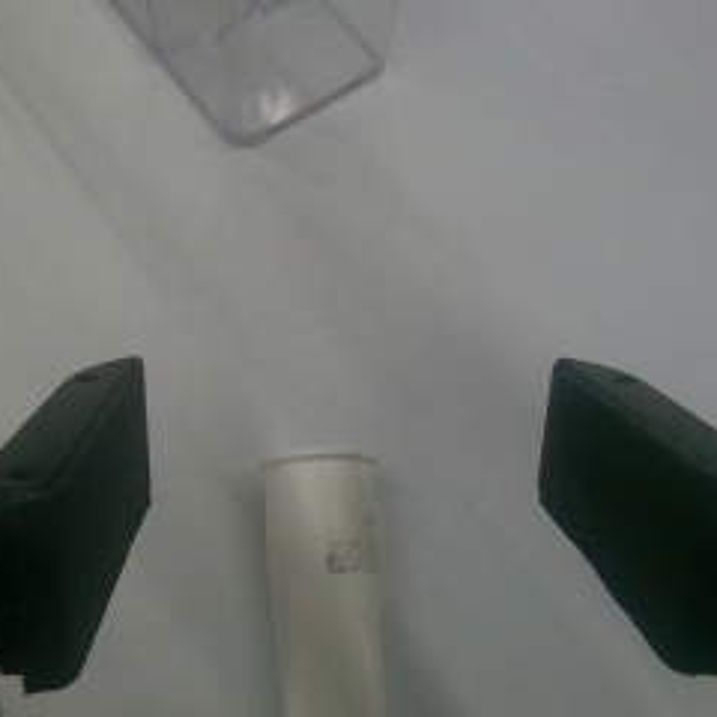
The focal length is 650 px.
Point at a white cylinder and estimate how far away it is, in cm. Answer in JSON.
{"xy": [318, 485], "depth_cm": 13.5}
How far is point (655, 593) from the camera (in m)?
0.077
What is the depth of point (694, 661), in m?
0.072
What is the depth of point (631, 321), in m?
0.180
